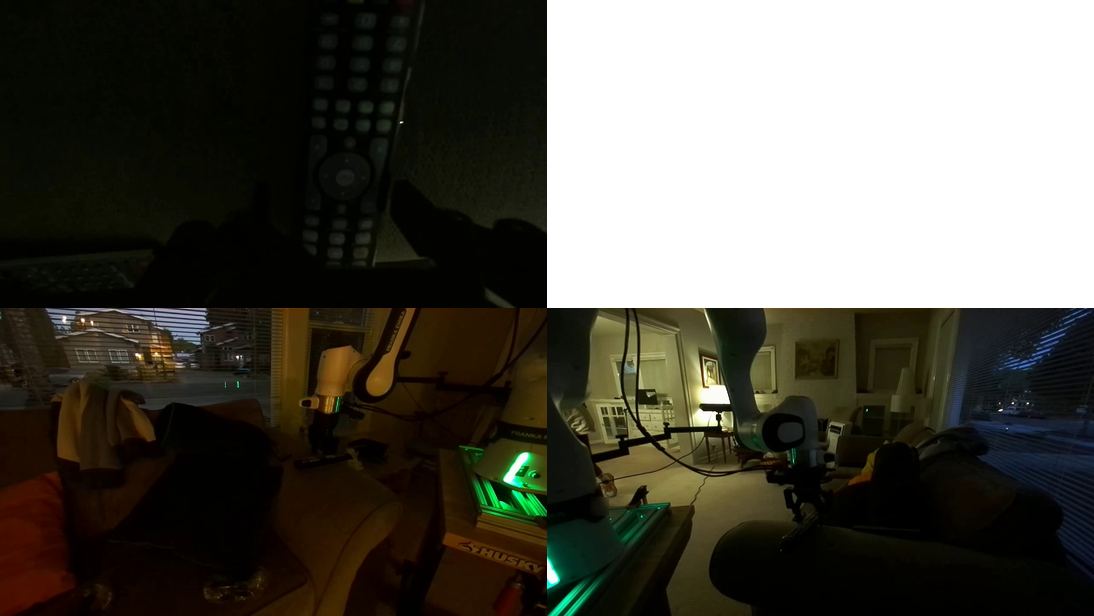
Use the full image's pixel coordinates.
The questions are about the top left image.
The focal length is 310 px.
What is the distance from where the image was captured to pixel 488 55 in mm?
156

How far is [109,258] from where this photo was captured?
213 millimetres

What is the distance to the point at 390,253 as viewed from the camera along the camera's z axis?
20.7cm

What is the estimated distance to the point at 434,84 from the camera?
0.532 feet

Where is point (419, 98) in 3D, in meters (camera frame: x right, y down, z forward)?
(0.076, -0.030, 0.165)

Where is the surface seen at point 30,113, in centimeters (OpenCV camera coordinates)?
(-14.6, -2.5, 18.8)

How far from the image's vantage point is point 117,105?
0.18 metres

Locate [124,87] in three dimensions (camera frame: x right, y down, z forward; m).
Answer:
(-0.084, -0.038, 0.176)

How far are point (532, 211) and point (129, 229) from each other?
25.0cm

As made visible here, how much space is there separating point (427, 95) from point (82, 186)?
212 mm

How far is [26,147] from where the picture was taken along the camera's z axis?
0.20 m

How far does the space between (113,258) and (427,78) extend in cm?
22.3

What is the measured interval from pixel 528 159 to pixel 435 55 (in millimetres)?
80

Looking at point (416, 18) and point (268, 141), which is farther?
point (268, 141)

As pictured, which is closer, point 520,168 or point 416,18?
point 416,18

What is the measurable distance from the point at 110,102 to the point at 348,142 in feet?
0.44

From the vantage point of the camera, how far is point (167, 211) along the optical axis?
202mm

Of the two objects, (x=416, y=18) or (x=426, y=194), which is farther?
(x=426, y=194)

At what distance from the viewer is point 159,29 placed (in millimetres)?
164

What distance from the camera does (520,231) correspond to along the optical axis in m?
0.11

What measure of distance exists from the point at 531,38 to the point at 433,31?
0.05m
